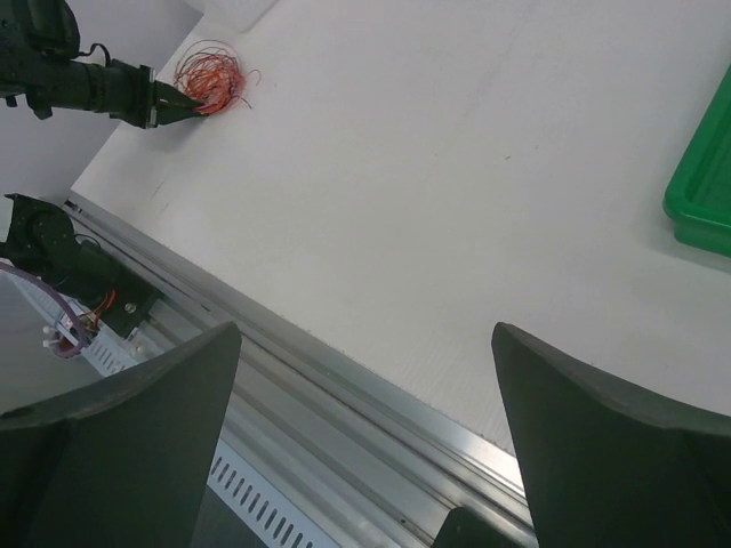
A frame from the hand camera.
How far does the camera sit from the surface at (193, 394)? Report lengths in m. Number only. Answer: 0.104
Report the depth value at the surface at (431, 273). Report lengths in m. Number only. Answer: 0.424
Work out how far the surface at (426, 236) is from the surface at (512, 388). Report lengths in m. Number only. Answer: 0.325
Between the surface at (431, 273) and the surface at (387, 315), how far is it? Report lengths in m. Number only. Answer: 0.057
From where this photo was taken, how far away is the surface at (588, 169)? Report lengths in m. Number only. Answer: 0.413
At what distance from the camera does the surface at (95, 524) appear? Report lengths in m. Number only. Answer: 0.071
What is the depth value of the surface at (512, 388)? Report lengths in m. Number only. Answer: 0.125
